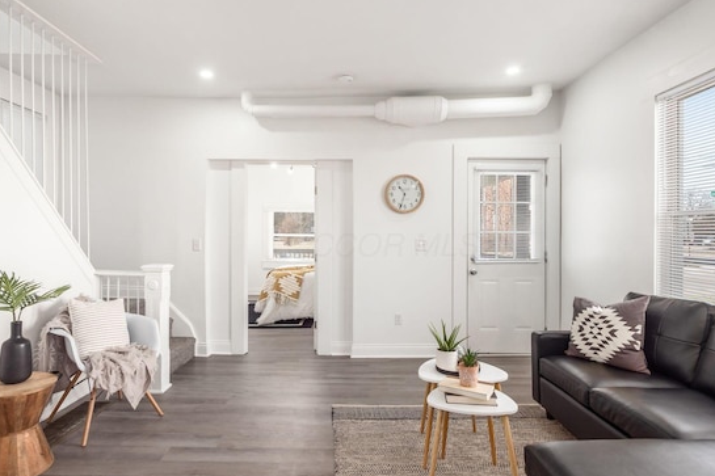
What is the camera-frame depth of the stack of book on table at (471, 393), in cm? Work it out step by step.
Opposite edges: (438, 387), (496, 390)
Real size across the view ≈ 26.7 cm
Size in pixels = √((496 − 438)² + (390 − 387)²) = 58 px
Focal length ≈ 450 px
Depth = focal length × real size ÷ size in pixels = 450 × 26.7 ÷ 58 = 207.2 cm
